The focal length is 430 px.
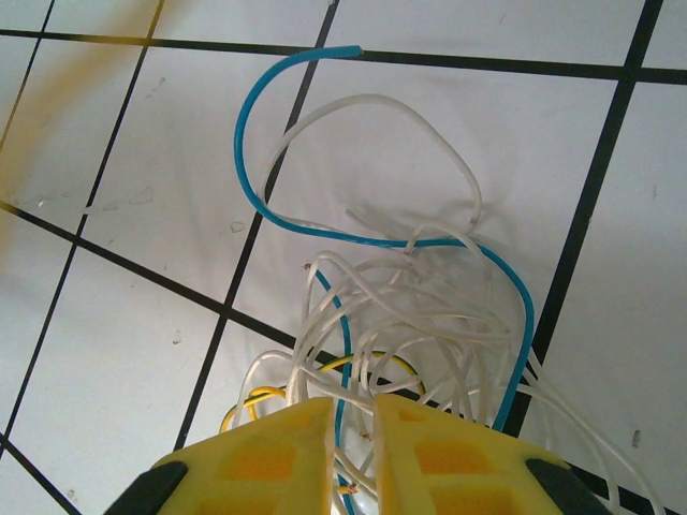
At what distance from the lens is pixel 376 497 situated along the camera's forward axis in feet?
0.38

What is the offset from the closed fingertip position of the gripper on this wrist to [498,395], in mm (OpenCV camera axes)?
(38, 0, 16)

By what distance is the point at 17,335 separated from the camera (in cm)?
20.7

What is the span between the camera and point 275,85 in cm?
16.1

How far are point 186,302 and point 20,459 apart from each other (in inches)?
4.57

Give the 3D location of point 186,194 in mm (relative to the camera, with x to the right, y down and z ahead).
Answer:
(-64, -27, 172)

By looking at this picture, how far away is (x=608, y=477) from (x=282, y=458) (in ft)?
0.26

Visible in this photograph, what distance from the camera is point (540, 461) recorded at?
63 mm

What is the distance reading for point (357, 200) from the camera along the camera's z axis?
0.450 feet

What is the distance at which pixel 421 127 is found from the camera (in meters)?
0.13

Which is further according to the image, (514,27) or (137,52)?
(137,52)

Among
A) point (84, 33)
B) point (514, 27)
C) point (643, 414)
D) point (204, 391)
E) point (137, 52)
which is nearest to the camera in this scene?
point (643, 414)

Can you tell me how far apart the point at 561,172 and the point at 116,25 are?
0.22m

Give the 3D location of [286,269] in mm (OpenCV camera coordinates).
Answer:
(-19, 3, 145)

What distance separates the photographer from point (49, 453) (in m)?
0.18

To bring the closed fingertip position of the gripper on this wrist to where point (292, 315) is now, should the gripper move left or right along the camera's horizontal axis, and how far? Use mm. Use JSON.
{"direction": "left", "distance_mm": 19}

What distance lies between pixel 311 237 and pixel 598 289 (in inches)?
3.32

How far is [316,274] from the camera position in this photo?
5.49 inches

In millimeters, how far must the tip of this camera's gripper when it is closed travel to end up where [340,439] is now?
40

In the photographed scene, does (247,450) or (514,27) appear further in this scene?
(514,27)

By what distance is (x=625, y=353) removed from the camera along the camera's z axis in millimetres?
99

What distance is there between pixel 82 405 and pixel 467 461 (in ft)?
0.56

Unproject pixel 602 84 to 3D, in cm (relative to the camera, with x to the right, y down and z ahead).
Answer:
(6.9, -4.7, 11.1)

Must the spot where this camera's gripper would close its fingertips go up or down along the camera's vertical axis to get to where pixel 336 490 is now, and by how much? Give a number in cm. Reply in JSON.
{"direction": "down", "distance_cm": 3.0}

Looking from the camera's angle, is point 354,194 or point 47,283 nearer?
point 354,194

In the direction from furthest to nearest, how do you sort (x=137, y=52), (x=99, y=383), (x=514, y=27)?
(x=137, y=52) > (x=99, y=383) > (x=514, y=27)

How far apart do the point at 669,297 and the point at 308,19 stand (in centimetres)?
14.7
